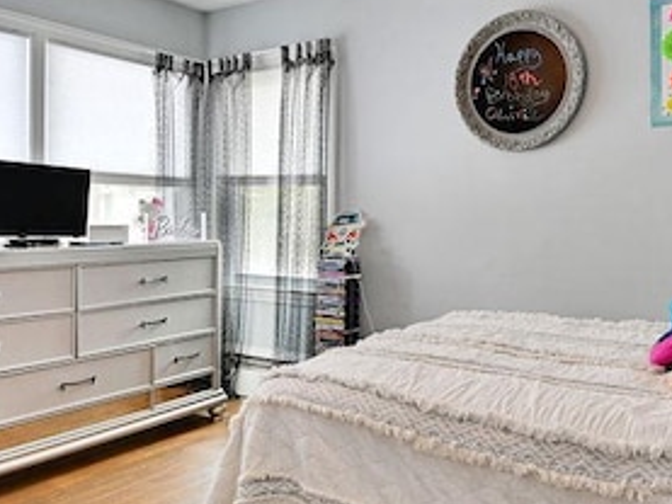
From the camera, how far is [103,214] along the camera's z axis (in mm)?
4193

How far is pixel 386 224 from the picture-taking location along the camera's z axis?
3673 millimetres

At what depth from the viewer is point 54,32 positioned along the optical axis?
3.80m

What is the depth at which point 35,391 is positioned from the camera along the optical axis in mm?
3173

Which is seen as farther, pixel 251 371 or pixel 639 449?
pixel 251 371

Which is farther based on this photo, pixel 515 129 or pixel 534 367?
pixel 515 129

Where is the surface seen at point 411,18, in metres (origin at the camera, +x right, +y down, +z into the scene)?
(0.45, -1.35, 3.48)

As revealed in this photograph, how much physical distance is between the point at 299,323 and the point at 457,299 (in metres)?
1.10

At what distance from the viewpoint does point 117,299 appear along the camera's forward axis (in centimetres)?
346

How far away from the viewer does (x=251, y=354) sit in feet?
14.4

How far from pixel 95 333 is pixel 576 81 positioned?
8.73 feet

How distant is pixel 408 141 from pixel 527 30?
0.91 meters

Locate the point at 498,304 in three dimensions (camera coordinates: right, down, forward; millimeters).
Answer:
(871, 265, 3223)

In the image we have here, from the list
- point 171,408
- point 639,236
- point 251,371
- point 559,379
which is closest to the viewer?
point 559,379

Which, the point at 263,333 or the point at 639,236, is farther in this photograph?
the point at 263,333

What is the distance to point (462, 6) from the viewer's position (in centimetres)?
327

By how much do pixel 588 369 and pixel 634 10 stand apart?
188cm

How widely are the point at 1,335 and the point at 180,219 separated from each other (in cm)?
158

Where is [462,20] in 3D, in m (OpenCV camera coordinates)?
(0.70, -1.27, 3.27)

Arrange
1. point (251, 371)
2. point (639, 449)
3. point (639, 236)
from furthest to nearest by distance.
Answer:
1. point (251, 371)
2. point (639, 236)
3. point (639, 449)

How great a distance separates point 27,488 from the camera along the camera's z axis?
309 cm

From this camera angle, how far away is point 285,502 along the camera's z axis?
183 cm

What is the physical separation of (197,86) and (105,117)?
2.16 ft
